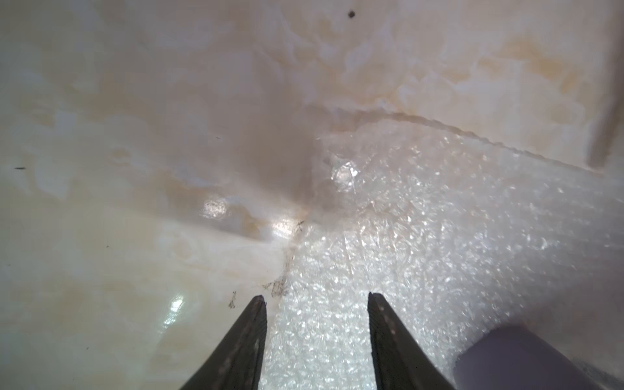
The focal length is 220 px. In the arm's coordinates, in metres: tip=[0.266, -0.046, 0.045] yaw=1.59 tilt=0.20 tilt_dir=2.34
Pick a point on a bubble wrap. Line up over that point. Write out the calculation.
Bubble wrap: at (438, 236)
Where the gripper would land: (304, 262)
Gap right in the image ≈ 0.082 m
Gap up in the image ≈ 0.009 m
Image right, in the arm's axes = (cos(yaw), sin(yaw)) = (cos(1.59), sin(1.59)) = (-0.019, 1.000)
Image up, in the arm's axes = (-sin(yaw), cos(yaw)) = (-1.000, -0.019)
Move = gap right × image right + gap up × image up = 0.082 × (-0.019, 1.000) + 0.009 × (-1.000, -0.019) = (-0.011, 0.082) m
New position = tip + move = (0.266, -0.046) + (-0.011, 0.082) = (0.255, 0.036) m
Distance to move = √((-0.011)² + 0.082²) = 0.083 m
Already lined up (within 0.02 m)? 0.083 ≥ 0.02, so no
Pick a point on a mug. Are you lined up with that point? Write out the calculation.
Mug: at (526, 357)
Where the gripper would land: (304, 262)
Gap right in the image ≈ 0.147 m
Gap up in the image ≈ -0.071 m
Image right, in the arm's axes = (cos(yaw), sin(yaw)) = (cos(1.59), sin(1.59)) = (-0.019, 1.000)
Image up, in the arm's axes = (-sin(yaw), cos(yaw)) = (-1.000, -0.019)
Move = gap right × image right + gap up × image up = 0.147 × (-0.019, 1.000) + (-0.071) × (-1.000, -0.019) = (0.068, 0.148) m
New position = tip + move = (0.266, -0.046) + (0.068, 0.148) = (0.334, 0.102) m
Distance to move = √(0.068² + 0.148²) = 0.163 m
Lined up (within 0.02 m)? 0.163 ≥ 0.02, so no
